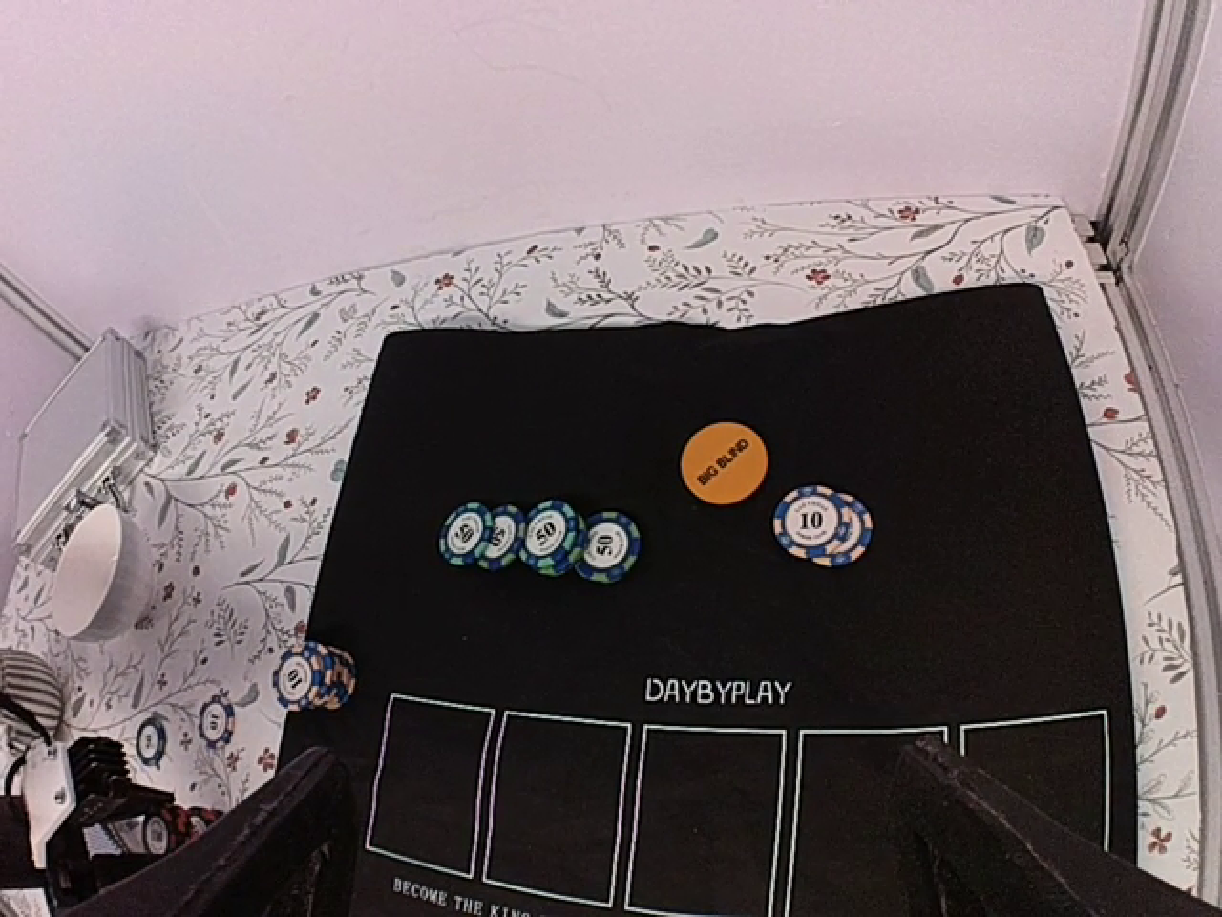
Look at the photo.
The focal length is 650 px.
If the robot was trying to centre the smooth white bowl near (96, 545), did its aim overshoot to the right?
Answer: yes
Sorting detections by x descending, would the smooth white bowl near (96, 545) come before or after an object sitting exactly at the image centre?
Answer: after
